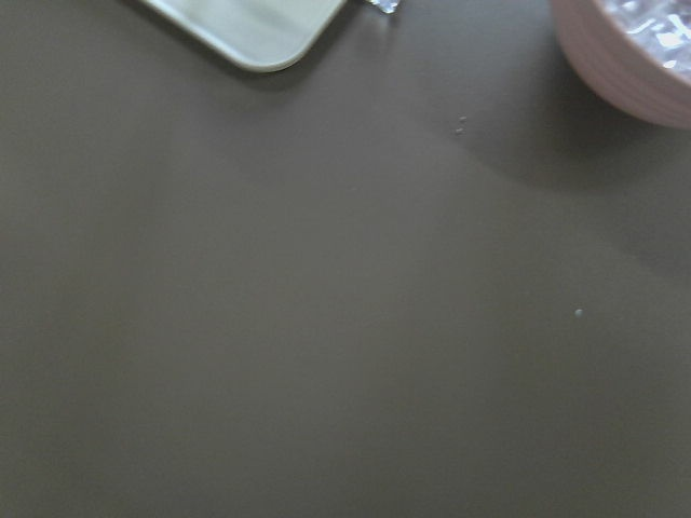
Question: distance from camera to the surface at <544, 305>? Measure in centimeters. Number only.
Answer: 30.8

Question: Tell me the distance from the viewpoint to the surface at <261, 472>. Measure in centimeters. Number only.
Answer: 28.6

Question: Report the depth value at the surface at <34, 432>. Measure in centimeters. Number only.
Answer: 28.8

Question: Looking at this photo, what's the depth of the surface at <225, 462>? Measure in centimeters. Number only.
Answer: 28.6

Question: How much distance separates the camera from the surface at <607, 161>? Measure in centimeters. Number only.
Answer: 32.3

Question: Can you tell how far the surface at <67, 308> is from the camera? Measure in centimeters. Number only.
Answer: 30.0

Question: The surface at <293, 482> — depth? Measure in centimeters. Number only.
Answer: 28.5

